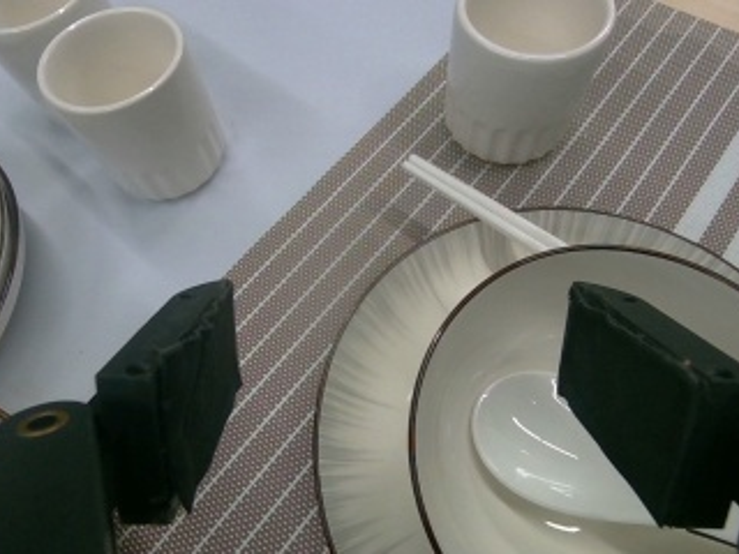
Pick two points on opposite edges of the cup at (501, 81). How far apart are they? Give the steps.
Physical size ≈ 6.0 cm
Endpoints: (446, 81), (590, 81)
Size in the image = 590 - 446 = 144 px
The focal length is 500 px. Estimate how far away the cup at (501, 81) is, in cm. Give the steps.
Distance = focal length · physical size / size in the image = 500 · 6.0 / 144 = 20.8 cm
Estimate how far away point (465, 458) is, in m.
0.170
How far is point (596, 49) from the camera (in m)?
0.193
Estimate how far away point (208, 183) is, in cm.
26.3
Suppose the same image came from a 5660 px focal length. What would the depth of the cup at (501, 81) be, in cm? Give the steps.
Distance = focal length · physical size / size in the image = 5660 · 6.0 / 144 = 235.8 cm
